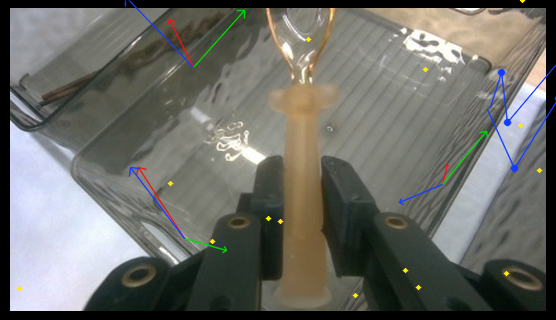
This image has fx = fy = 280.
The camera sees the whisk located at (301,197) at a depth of 8 centimetres.
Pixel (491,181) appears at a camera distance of 19 centimetres.
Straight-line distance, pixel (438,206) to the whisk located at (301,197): 7 centimetres.
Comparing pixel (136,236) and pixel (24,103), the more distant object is pixel (24,103).
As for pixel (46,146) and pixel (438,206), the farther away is pixel (46,146).
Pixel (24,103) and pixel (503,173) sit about 39 centimetres from each other.
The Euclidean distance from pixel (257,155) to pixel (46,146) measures 18 centimetres.
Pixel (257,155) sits 21 centimetres from the camera.
